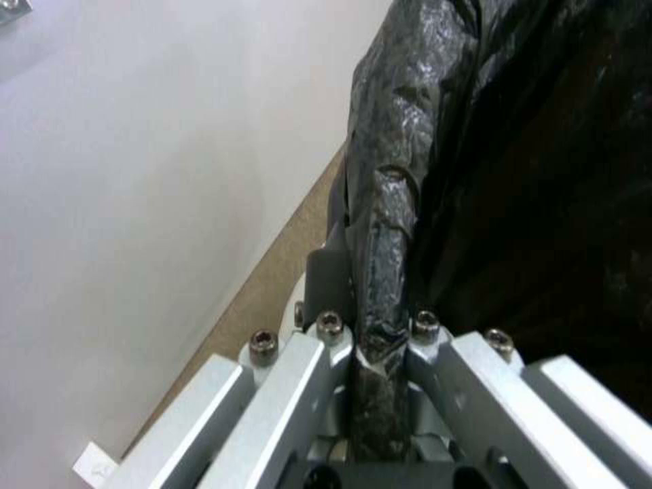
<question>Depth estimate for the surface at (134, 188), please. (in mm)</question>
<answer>~299 mm</answer>
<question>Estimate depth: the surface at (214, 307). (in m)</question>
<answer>~0.500 m</answer>
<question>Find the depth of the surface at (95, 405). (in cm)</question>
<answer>~35.0 cm</answer>
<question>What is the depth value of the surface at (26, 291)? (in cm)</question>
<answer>~24.8 cm</answer>
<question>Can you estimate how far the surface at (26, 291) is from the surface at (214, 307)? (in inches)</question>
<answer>~10.3 in</answer>
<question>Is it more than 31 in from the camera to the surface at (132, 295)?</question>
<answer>No</answer>
